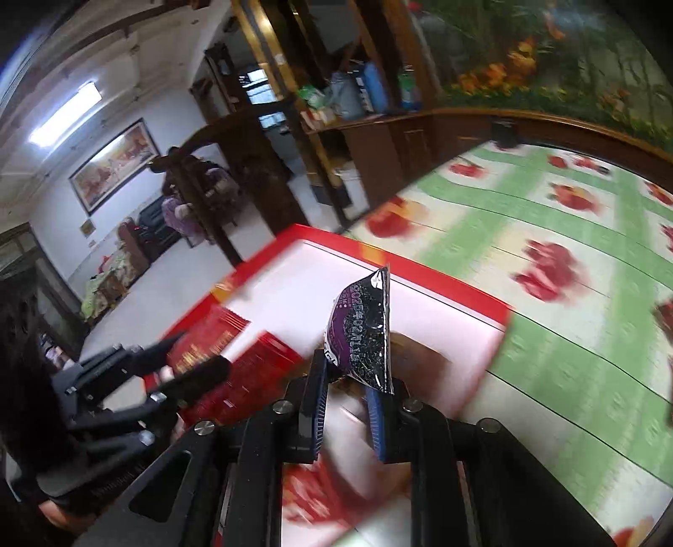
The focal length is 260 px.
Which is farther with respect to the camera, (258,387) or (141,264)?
(141,264)

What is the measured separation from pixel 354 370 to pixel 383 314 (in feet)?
0.083

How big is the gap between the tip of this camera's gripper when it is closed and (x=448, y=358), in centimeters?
8.1

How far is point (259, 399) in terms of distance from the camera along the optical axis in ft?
0.519

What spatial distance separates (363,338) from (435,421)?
0.147 feet

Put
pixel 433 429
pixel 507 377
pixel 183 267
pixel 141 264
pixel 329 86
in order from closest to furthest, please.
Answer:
pixel 433 429, pixel 507 377, pixel 329 86, pixel 183 267, pixel 141 264

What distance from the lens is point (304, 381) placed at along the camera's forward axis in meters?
0.095

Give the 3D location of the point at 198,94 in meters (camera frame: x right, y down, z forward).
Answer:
(-2.513, -3.378, 2.990)

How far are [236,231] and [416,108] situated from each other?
2.449 metres

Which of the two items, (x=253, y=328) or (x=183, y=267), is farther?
(x=183, y=267)

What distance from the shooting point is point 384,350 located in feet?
0.319

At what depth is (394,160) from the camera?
1330mm

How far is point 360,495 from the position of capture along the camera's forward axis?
106mm

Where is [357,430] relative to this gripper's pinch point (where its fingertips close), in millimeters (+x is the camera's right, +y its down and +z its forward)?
(7, 44, 4)

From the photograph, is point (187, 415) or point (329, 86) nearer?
point (187, 415)

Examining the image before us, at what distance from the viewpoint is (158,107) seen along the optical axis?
8.924 feet

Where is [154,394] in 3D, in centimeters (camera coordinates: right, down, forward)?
(-9.4, 5.2, 9.5)

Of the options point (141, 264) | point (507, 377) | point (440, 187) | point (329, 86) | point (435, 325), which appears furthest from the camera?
point (141, 264)

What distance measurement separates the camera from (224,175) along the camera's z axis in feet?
9.775

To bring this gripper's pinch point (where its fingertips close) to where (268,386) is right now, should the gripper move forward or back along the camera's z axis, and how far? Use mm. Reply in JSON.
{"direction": "forward", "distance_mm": 36}

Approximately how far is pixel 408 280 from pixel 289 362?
12.0cm

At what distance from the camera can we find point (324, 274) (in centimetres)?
26.8

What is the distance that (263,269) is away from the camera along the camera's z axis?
302 millimetres

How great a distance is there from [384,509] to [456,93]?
1509 mm

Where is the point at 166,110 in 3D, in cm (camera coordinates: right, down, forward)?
(-304.9, -310.5, 285.3)

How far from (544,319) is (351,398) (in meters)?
0.159

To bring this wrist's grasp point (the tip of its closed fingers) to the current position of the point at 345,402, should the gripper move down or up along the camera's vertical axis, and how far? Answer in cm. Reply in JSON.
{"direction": "down", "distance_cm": 3.2}
